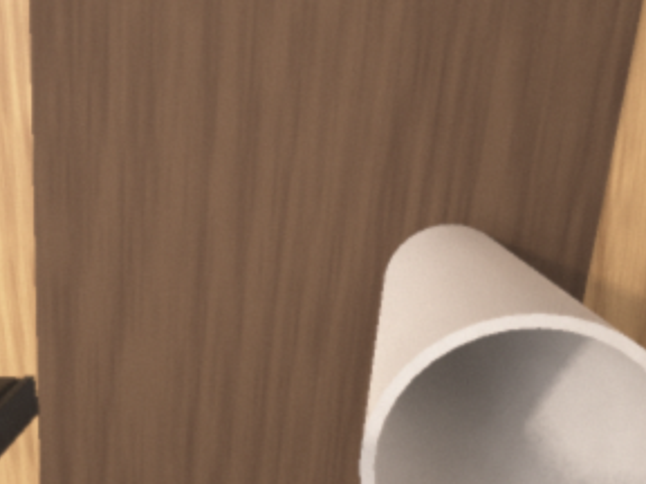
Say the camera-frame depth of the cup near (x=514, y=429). Around 19.0cm
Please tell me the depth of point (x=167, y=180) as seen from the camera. Around 23.3cm
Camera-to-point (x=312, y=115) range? Around 22.4cm
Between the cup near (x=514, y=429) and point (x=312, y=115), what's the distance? Around 12.5cm
